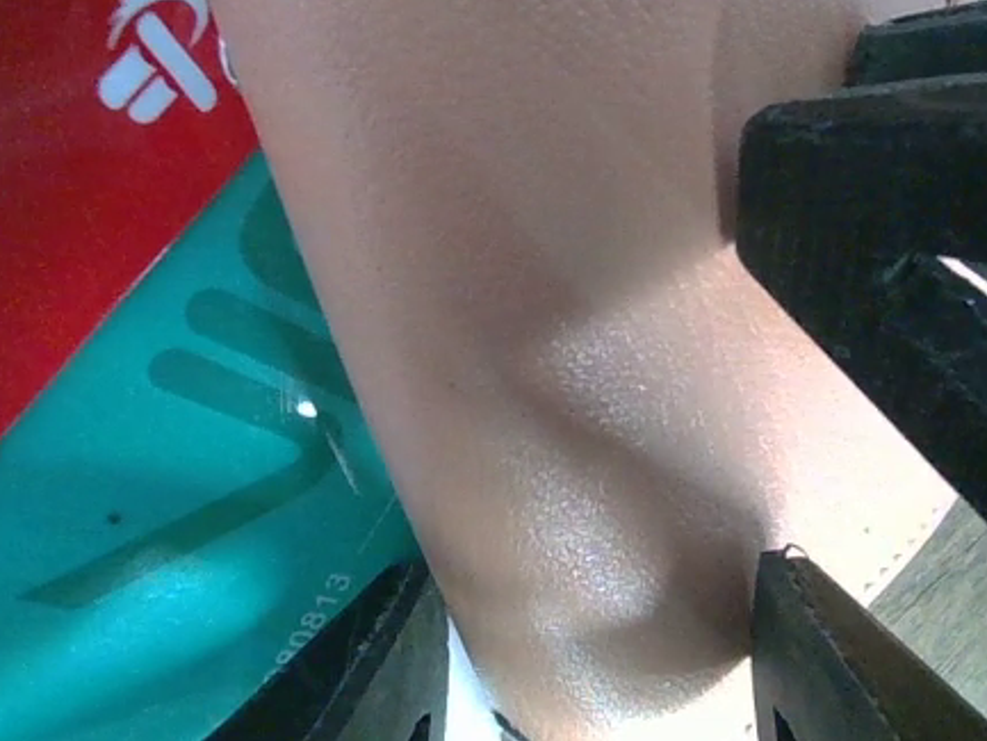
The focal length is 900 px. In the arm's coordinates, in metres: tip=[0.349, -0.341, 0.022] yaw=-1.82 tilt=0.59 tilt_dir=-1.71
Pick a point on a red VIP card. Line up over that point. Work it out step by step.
Red VIP card: at (51, 119)
Where the gripper would land: (600, 613)
Offset right in the picture ≈ -0.039 m
Offset up in the picture ≈ 0.056 m
Picture right, in the arm's axes = (cos(yaw), sin(yaw)) = (cos(-1.82), sin(-1.82)) = (-0.247, -0.969)
Picture up, in the arm's axes = (-sin(yaw), cos(yaw)) = (0.969, -0.247)
Move = offset right * picture right + offset up * picture up = -0.039 * (-0.247, -0.969) + 0.056 * (0.969, -0.247) = (0.064, 0.024) m
New position = tip + move = (0.349, -0.341) + (0.064, 0.024) = (0.413, -0.317) m
Length of the move = sqrt(0.064^2 + 0.024^2) = 0.068 m
Lined up before the move (within 0.02 m)? 0.068 >= 0.02, so no
